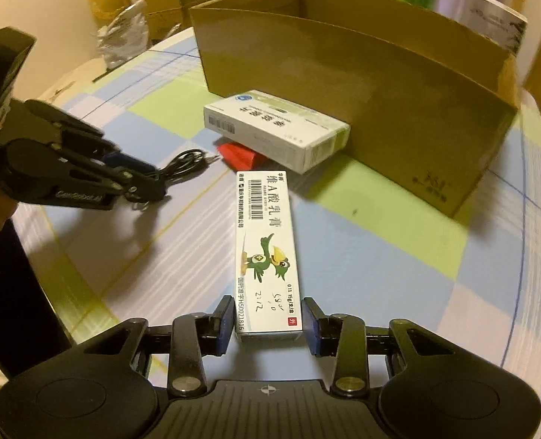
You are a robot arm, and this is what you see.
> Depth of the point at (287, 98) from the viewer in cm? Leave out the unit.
26.6
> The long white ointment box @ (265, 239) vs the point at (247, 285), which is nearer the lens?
point at (247, 285)
